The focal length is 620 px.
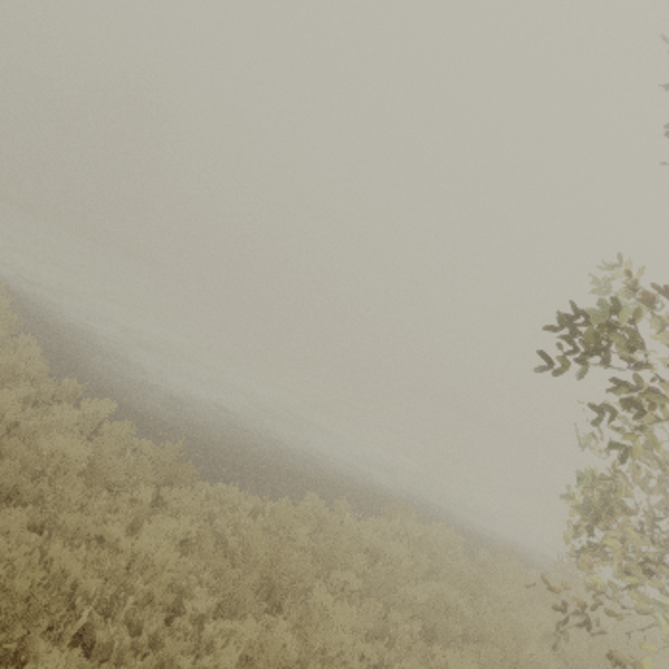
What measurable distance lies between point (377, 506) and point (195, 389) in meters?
6.31

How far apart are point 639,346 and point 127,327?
20.5 meters

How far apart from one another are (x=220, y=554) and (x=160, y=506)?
153 cm

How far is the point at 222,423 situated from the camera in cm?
1592

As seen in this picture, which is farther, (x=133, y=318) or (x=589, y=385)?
(x=589, y=385)

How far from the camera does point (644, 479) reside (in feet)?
27.3

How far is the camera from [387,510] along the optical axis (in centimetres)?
1410

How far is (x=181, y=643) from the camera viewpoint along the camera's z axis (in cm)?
598

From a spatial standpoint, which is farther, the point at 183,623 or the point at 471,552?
the point at 471,552

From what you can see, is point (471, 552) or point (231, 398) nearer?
point (471, 552)

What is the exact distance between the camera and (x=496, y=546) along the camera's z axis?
1706 cm

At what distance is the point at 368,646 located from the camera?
25.9 ft

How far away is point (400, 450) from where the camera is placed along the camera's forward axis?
84.4 ft

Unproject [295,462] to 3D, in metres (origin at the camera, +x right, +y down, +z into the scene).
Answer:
(-0.95, 2.98, 15.67)

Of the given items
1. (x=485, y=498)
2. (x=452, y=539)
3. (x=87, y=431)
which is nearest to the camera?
(x=87, y=431)

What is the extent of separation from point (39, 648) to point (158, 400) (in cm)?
1028

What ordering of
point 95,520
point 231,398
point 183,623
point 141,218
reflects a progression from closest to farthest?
point 183,623 → point 95,520 → point 231,398 → point 141,218
